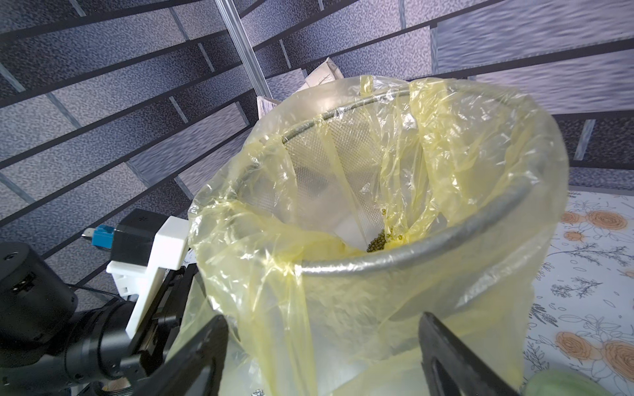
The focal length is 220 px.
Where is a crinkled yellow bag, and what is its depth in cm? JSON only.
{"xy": [432, 161], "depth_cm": 23.1}
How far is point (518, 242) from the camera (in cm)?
10.2
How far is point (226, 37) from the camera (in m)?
0.697
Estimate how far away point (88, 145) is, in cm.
51.5
